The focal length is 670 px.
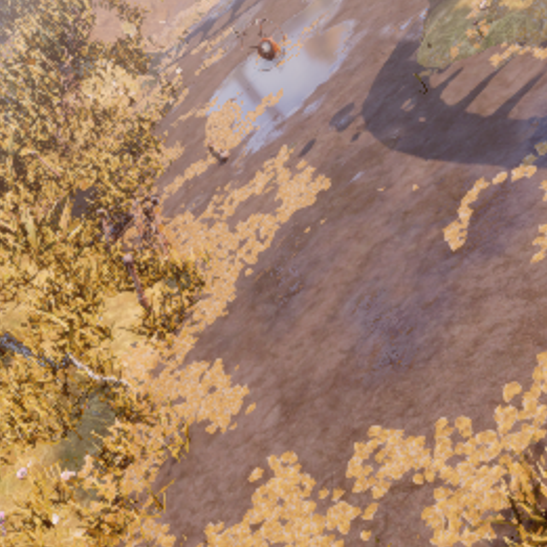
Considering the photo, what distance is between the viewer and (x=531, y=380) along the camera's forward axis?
18.0 ft

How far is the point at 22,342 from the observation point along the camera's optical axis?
39.5ft

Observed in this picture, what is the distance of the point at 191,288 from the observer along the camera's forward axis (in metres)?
11.0

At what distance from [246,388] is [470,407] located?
10.8 feet

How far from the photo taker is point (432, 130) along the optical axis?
9.70 m

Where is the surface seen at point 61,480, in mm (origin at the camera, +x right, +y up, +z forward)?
(-2576, -2583, 8324)

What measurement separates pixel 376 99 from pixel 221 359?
5255mm

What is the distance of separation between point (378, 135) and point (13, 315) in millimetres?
7127

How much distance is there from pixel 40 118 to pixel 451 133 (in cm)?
1639

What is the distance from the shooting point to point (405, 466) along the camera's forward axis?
5706mm

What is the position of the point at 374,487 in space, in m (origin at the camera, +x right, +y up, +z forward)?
(0.90, -1.93, 5.77)

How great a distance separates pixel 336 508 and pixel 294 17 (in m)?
14.6

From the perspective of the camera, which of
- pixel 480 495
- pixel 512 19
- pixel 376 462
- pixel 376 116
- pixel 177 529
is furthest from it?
pixel 376 116

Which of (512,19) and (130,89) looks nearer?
(512,19)

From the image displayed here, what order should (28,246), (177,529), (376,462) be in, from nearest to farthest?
(376,462)
(177,529)
(28,246)

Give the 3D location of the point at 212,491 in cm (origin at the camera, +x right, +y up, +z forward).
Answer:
(-68, -243, 728)

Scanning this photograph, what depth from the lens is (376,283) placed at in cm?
802

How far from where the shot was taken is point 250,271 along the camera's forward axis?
34.0ft

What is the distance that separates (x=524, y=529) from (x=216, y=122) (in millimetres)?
13236

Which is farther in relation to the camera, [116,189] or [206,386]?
[116,189]

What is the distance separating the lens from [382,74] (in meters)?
12.2

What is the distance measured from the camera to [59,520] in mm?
8487
